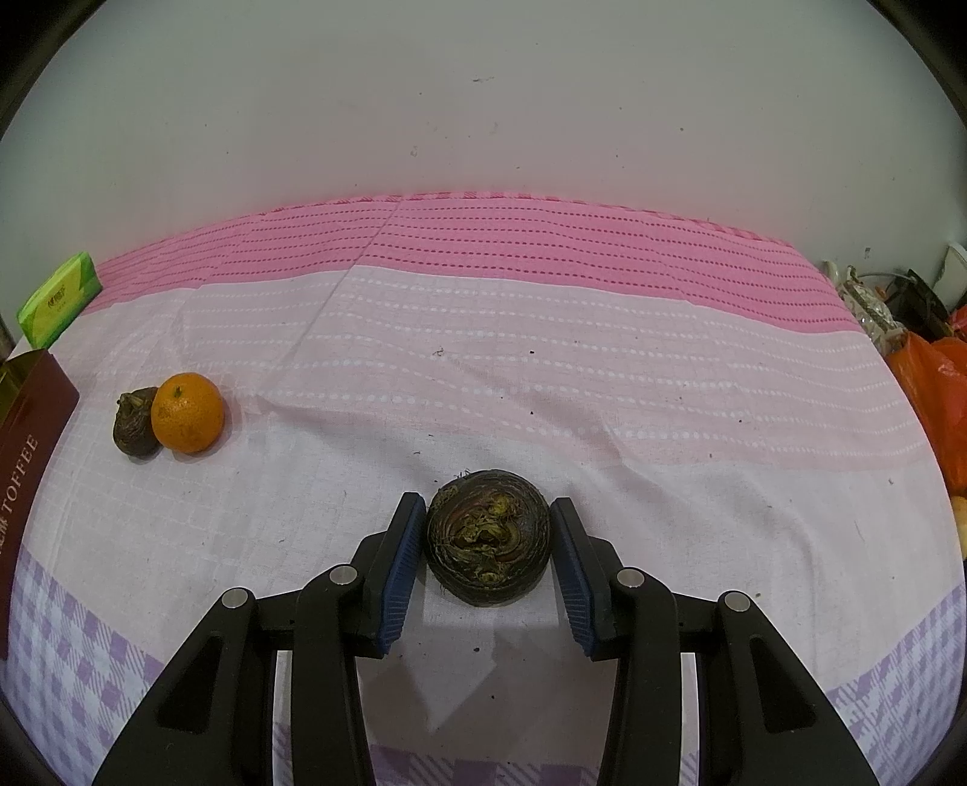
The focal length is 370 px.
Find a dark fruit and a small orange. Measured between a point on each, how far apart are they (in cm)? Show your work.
Dark fruit: pixel (488, 522), depth ~ 9.8 cm
Small orange: pixel (186, 410), depth ~ 12.0 cm
Gap across the image ~ 13.0 cm
Depth gap = 12.0 - 9.8 = 2.2 cm
Distance = sqrt(gap across the image**2 + depth gap**2) = sqrt(13.0**2 + 2.2**2) = 13.2 cm
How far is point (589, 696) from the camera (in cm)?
8.6
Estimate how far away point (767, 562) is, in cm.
11.0
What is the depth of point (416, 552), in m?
0.10
